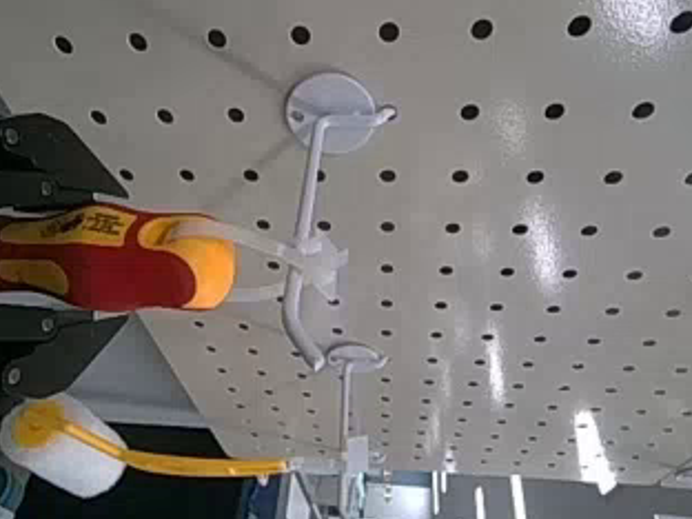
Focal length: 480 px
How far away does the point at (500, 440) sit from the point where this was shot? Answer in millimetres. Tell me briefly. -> From the viewpoint of this photo, the point at (500, 440) is 390mm away.
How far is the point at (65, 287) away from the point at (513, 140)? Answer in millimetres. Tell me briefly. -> The actual distance between the point at (65, 287) and the point at (513, 140) is close to 156mm.
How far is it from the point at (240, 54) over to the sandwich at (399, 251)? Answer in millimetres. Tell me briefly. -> I can't see the sandwich here.
